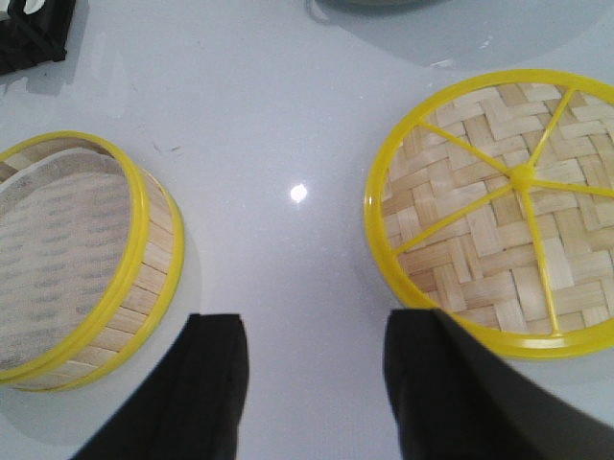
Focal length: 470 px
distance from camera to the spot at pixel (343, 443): 327 mm.
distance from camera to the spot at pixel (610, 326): 290 mm.
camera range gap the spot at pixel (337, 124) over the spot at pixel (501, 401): 364 mm.
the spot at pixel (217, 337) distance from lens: 95 mm.
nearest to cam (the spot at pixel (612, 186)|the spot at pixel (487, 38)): The spot at pixel (612, 186).
